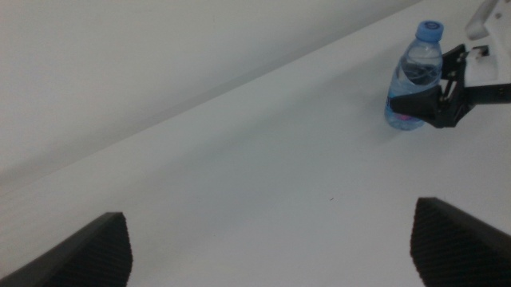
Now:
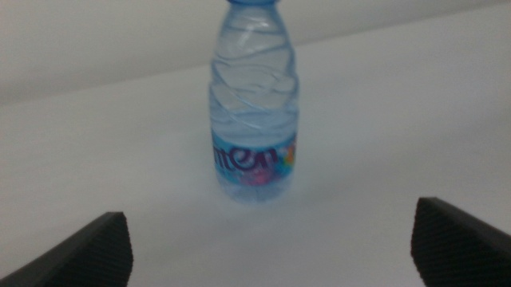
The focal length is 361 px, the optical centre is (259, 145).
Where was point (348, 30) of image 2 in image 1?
[282, 53]
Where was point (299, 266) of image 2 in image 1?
[260, 254]
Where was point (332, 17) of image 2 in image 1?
[268, 48]
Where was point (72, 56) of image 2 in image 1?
[79, 124]
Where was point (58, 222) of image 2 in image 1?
hidden
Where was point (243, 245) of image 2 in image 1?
[227, 247]
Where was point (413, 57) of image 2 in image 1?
[329, 77]
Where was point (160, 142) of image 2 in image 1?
[161, 184]
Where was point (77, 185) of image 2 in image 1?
hidden
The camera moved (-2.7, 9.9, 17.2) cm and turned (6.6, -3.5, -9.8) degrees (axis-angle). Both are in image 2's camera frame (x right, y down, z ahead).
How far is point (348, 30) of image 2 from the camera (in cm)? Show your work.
Match in image 1: (282, 53)
Lens distortion: small
With the camera's turn undone = (282, 53) rotated by (-6.6, 3.5, 9.8) degrees = (315, 103)
Parallax in y = 103 - 30 = 73 px
Pixels from centre = 103 - 145 = -42 px
Depth = (focal length × move down - pixels from centre × move ahead) / parallax = (361 × 9.9 - (-42) × 17.2) / 73 = (3573.9 - (-722.4)) / 73 = 4296.3 / 73 = 58.9 cm
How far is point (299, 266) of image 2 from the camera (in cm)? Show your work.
Match in image 1: (260, 254)
Lens distortion: small
With the camera's turn undone = (260, 254) rotated by (-6.6, 3.5, 9.8) degrees = (259, 302)
Parallax in x = 259 - 299 = -40 px
Pixels from centre = 259 - 259 = 0 px
Depth = (focal length × move right - pixels from centre × move ahead) / parallax = (361 × (-2.7) - 0 × 17.2) / (-40) = (-974.7 - 0) / (-40) = -974.7 / (-40) = 24.4 cm
